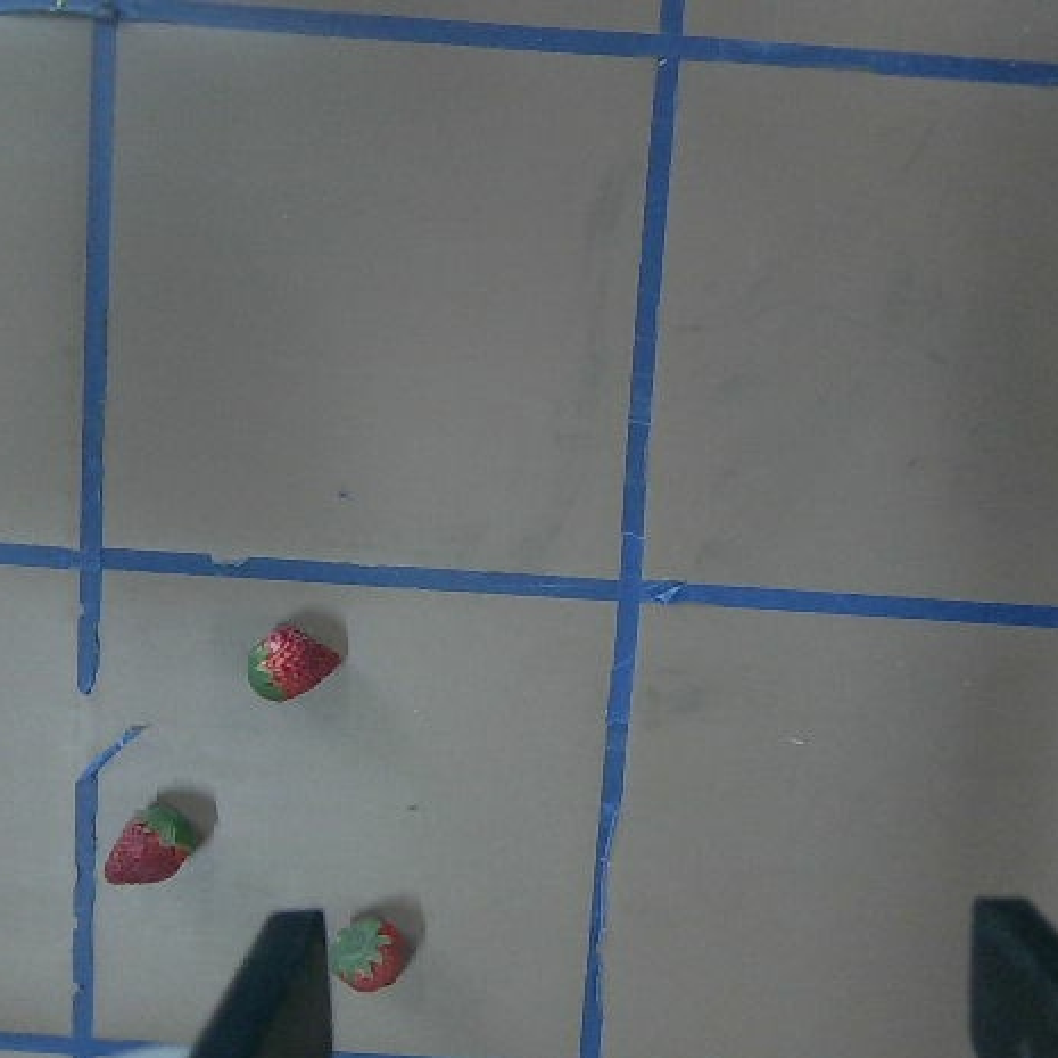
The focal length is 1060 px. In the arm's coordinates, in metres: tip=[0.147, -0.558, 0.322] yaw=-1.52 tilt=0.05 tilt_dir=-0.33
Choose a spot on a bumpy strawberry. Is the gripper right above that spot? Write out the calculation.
Bumpy strawberry: at (290, 660)
Going straight down, the gripper lands at: (584, 635)
Offset right in the picture ~ -0.127 m
Offset up in the picture ~ -0.005 m
Picture right, in the arm's axes = (cos(yaw), sin(yaw)) = (cos(-1.52), sin(-1.52)) = (0.051, -0.999)
Picture up, in the arm's axes = (-sin(yaw), cos(yaw)) = (0.999, 0.051)
Move = offset right * picture right + offset up * picture up = -0.127 * (0.051, -0.999) + (-0.005) * (0.999, 0.051) = (-0.011, 0.127) m
Target = tip + move = (0.147, -0.558) + (-0.011, 0.127) = (0.136, -0.431) m
Distance to move = sqrt((-0.011)**2 + 0.127**2) = 0.127 m
Lined up (within 0.02 m)? 0.127 >= 0.02, so no
